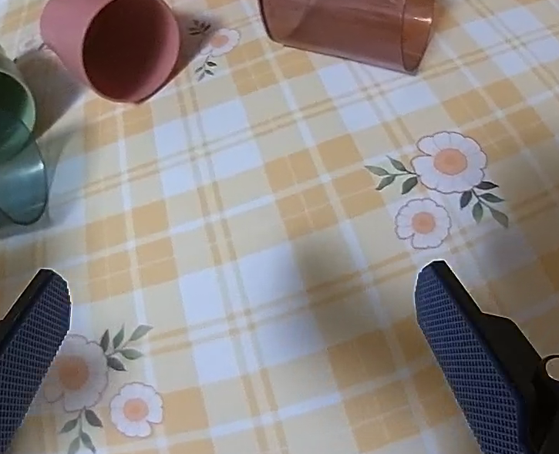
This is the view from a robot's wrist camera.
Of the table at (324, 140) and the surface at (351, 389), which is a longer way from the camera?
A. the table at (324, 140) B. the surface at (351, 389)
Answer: A.
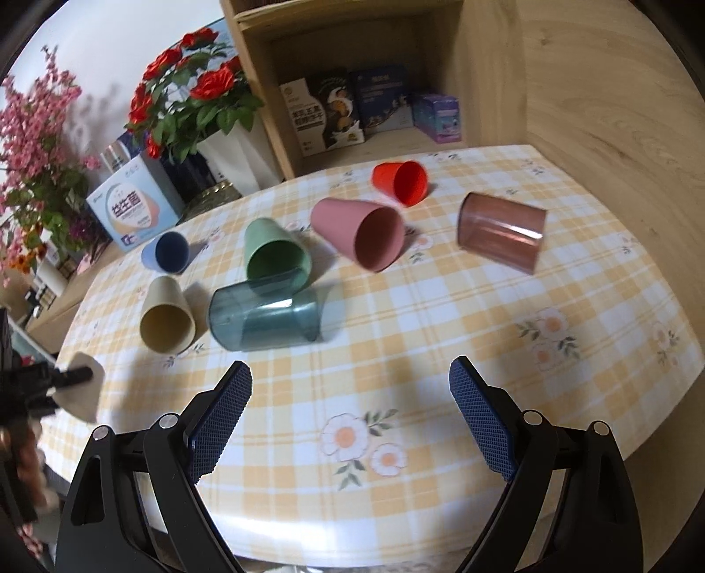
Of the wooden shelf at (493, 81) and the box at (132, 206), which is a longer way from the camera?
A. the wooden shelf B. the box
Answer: B.
